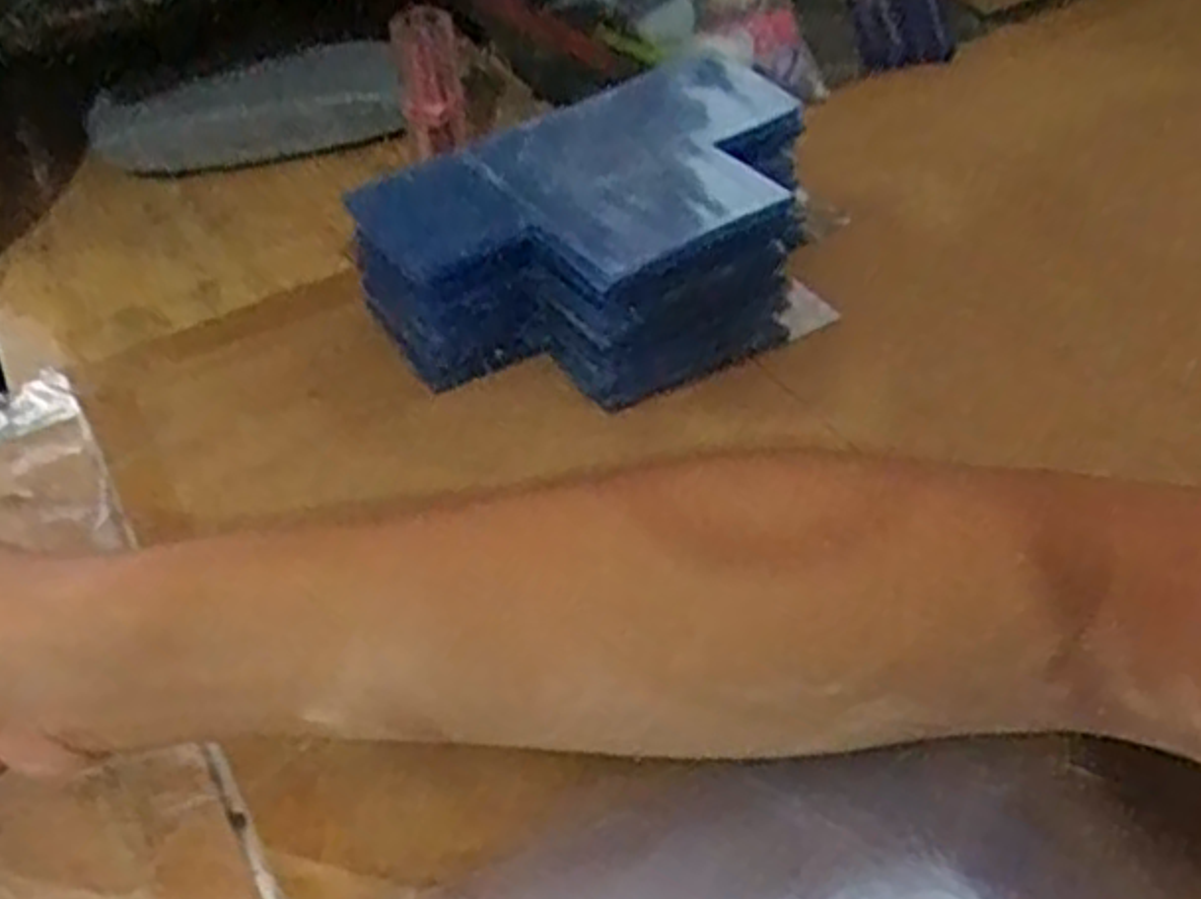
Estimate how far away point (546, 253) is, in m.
0.43
